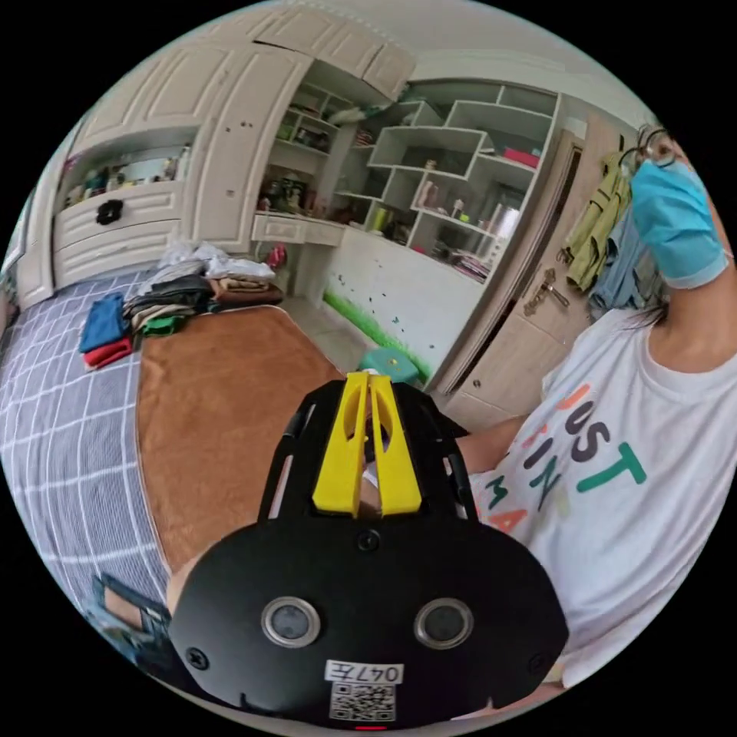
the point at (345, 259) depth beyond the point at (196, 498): 1782 millimeters
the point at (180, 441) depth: 442 millimeters
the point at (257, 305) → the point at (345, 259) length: 1401 millimeters
